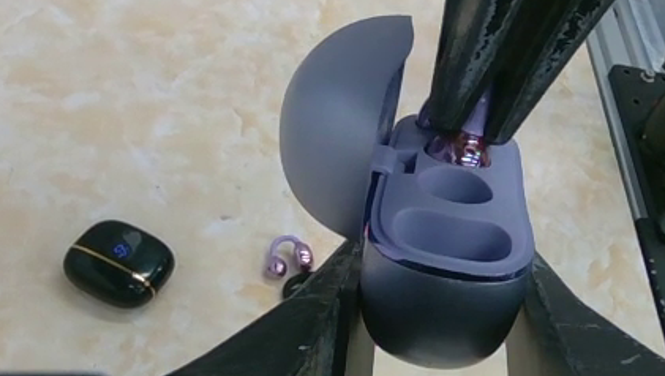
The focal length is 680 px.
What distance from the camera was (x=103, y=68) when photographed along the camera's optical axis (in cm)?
51.2

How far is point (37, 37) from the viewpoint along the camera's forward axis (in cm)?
52.0

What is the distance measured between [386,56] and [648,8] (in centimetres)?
68.6

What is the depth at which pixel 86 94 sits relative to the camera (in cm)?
49.4

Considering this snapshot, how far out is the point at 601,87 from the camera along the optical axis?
603 millimetres

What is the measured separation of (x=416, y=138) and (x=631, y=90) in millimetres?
540

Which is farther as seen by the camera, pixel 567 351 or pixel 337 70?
pixel 337 70

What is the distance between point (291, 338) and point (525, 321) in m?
0.035

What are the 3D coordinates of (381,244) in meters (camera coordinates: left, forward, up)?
(-0.008, 0.103, -0.008)

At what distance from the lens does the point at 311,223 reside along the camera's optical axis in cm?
45.9

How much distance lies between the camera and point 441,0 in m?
0.638

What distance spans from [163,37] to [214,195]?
155 mm

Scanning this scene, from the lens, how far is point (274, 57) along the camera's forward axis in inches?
21.65

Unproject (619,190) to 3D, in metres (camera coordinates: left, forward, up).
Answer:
(-0.233, 0.526, -0.002)

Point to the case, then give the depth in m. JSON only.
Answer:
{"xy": [449, 275], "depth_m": 0.099}

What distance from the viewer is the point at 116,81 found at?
507 millimetres

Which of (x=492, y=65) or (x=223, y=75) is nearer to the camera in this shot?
(x=492, y=65)

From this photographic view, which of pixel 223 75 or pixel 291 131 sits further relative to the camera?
pixel 223 75
